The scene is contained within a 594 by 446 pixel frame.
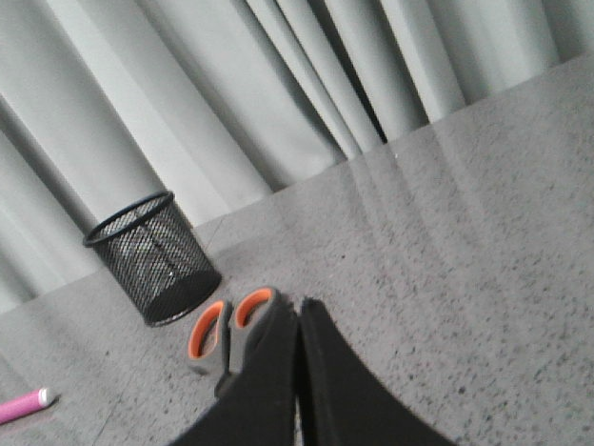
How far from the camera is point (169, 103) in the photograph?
1.928 feet

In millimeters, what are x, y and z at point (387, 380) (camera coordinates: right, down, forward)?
(45, 78, 234)

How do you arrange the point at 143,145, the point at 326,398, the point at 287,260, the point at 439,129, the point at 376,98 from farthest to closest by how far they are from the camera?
1. the point at 143,145
2. the point at 376,98
3. the point at 439,129
4. the point at 287,260
5. the point at 326,398

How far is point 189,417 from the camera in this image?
288 mm

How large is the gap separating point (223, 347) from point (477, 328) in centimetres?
16.6

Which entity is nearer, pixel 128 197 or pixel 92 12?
pixel 92 12

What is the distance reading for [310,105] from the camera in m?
0.619

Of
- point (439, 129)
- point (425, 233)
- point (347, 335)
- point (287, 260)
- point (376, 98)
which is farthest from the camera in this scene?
point (376, 98)

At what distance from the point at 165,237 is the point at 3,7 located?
41.0cm

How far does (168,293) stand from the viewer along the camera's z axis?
414 millimetres

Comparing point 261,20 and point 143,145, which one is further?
point 143,145

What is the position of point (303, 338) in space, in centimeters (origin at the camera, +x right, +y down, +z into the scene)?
(0.1, 2.3, 9.3)

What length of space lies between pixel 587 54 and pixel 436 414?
49.1 cm

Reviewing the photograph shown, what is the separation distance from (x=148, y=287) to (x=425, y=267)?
24.0 cm

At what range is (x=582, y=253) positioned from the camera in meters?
0.247

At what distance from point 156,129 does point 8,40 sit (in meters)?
0.207

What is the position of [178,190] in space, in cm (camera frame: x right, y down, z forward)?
(-16.7, -4.6, 65.7)

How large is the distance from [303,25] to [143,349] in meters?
0.394

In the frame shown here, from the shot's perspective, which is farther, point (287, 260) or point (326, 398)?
point (287, 260)

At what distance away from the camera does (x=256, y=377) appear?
0.080 metres

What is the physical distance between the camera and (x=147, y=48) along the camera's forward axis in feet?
1.873

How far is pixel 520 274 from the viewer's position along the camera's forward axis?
255 millimetres

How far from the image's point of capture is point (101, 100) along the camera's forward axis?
63.5cm
